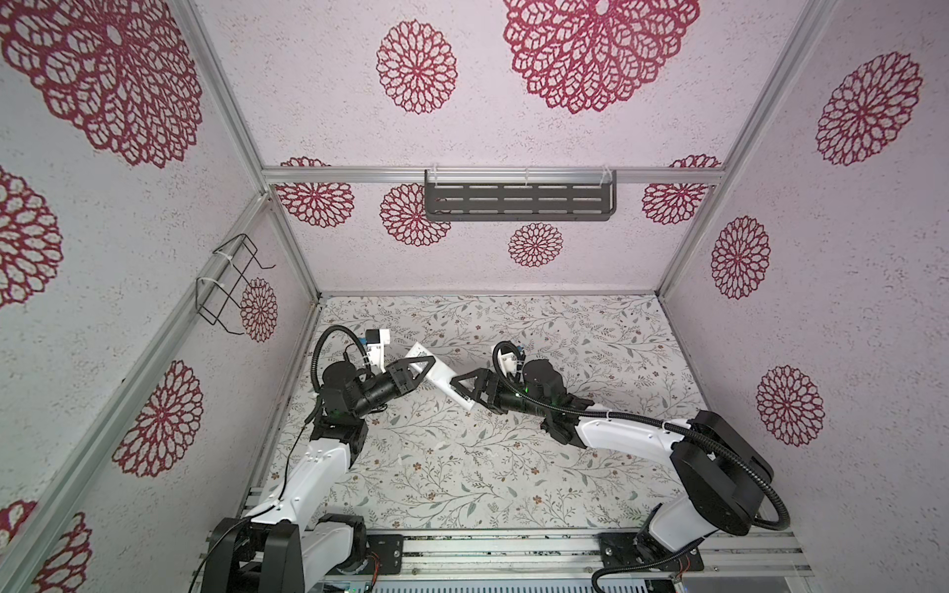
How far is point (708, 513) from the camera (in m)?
0.47
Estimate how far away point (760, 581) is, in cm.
74.2
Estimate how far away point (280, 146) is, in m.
0.90
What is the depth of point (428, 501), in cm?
82.1
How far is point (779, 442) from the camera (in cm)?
81.3
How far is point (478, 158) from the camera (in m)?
0.93
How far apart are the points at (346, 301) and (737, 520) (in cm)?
112.4
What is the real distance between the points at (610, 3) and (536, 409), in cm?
79.0
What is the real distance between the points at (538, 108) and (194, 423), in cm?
99.9
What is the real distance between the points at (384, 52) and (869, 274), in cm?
99.6
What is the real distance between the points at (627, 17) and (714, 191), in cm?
48.8
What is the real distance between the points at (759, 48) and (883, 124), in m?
0.30
